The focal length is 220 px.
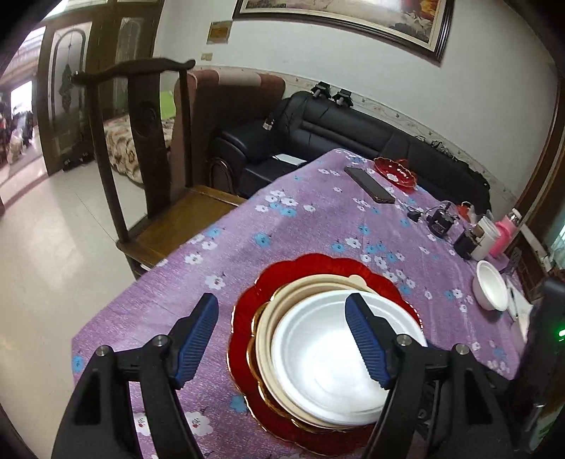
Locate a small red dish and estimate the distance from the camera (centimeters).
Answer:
(394, 173), 66.7 centimeters

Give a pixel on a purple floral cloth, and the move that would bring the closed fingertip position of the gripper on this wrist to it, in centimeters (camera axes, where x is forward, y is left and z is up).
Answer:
(283, 226), offset (19.1, -0.2, 5.2)

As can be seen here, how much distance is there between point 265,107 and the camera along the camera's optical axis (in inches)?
57.96

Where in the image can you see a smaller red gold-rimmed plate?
(251, 318)

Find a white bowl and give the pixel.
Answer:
(492, 290)

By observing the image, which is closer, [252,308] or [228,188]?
[252,308]

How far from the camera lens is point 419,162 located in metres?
1.25

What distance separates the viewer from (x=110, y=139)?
139.9 cm

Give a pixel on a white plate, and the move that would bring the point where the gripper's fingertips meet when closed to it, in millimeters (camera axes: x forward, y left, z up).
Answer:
(318, 357), offset (28, -30, -64)

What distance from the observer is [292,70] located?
4.828 feet

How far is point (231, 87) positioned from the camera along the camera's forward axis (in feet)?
3.50

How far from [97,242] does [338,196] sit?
1459 mm

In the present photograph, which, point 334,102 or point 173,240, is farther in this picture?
point 334,102

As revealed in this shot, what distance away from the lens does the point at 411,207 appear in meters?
0.52

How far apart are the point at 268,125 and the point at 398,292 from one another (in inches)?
60.71

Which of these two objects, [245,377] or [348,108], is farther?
[348,108]

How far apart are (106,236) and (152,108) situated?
106.5cm

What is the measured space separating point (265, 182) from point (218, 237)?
0.96 meters

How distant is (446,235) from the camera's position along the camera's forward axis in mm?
473

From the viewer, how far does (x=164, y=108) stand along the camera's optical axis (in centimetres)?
172.9

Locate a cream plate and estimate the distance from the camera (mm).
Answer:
(300, 293), 191 mm

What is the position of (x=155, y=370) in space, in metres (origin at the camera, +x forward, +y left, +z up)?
(0.054, 0.043, -0.045)

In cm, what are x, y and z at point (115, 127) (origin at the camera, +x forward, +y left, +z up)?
(142.7, 161.5, 106.9)
